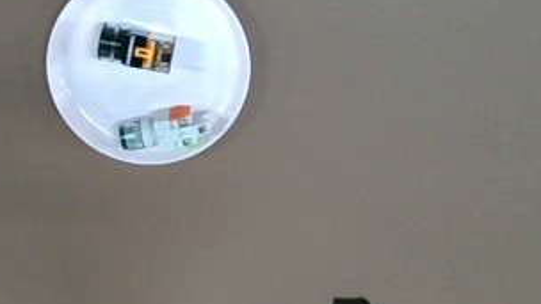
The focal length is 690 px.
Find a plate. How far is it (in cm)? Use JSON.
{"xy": [73, 88], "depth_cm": 64.5}
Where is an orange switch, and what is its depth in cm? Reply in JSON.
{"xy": [137, 52], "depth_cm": 63.0}
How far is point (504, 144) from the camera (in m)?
0.644
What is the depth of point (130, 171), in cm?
66.7
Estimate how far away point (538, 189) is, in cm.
65.3
